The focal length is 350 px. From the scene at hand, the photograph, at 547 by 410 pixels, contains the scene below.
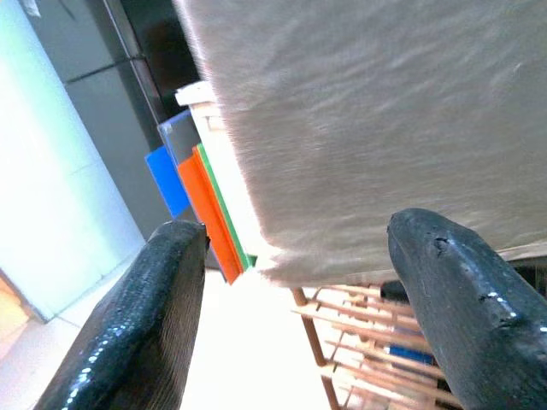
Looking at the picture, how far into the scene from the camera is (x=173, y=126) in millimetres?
1058

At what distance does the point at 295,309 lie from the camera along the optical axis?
69.4 centimetres

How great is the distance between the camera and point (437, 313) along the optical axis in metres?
0.08

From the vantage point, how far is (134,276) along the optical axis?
0.07 m

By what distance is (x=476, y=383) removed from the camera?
0.213ft

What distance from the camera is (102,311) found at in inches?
2.41

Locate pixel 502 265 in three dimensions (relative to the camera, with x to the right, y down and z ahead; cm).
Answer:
(4.4, 1.3, 6.6)

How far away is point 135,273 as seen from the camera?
0.221 ft

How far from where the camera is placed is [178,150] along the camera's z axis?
1.08 meters

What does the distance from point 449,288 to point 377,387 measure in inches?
32.72

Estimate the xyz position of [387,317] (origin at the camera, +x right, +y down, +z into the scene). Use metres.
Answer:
(0.208, 0.213, 0.621)

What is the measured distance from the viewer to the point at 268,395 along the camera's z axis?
0.91m

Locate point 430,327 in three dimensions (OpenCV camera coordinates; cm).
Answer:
(3.7, 3.0, 8.0)

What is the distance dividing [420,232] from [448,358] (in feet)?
0.09

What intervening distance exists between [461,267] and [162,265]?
0.194 ft

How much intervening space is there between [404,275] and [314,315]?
2.042 ft
